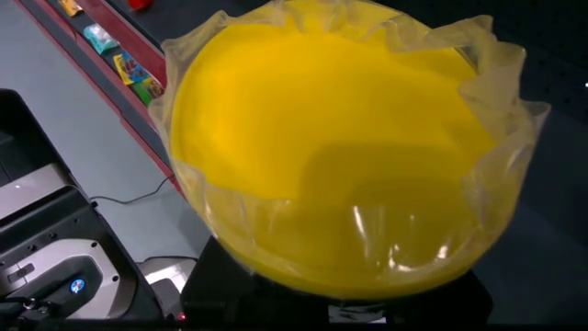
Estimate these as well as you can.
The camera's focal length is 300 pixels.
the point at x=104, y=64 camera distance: 94 cm.
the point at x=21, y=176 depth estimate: 45 cm.
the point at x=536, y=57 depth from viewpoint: 35 cm.
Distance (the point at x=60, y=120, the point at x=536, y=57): 172 cm.
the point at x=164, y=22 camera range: 42 cm.
